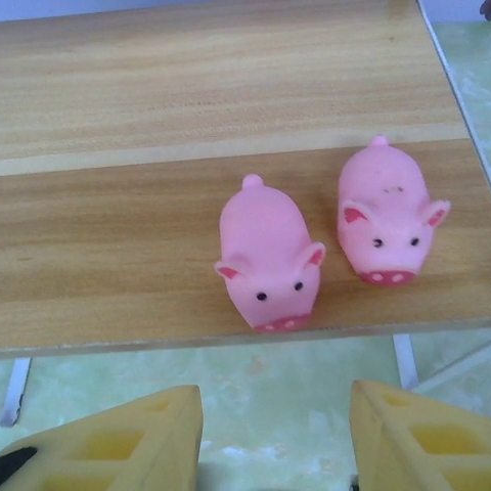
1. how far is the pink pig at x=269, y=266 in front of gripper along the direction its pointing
about 3.5 cm
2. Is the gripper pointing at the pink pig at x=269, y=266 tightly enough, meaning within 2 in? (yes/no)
yes
